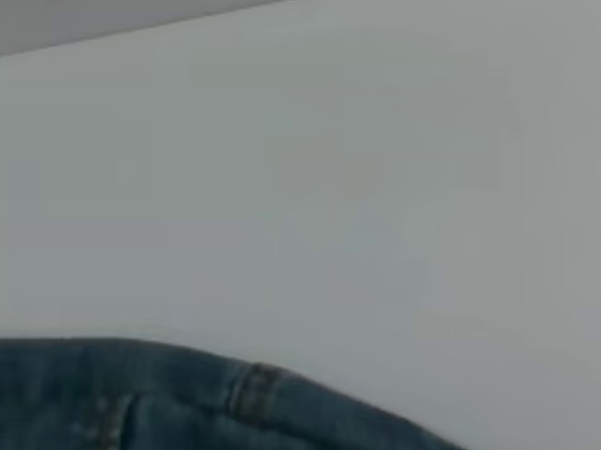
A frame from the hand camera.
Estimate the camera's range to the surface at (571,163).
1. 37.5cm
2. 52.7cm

1

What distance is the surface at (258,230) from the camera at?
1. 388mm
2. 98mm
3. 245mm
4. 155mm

1

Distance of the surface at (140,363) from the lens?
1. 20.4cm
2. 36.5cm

2

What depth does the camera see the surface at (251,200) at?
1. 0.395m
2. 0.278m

1

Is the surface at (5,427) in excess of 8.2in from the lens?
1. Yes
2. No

1

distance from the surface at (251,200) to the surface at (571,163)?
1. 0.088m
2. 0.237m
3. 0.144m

1

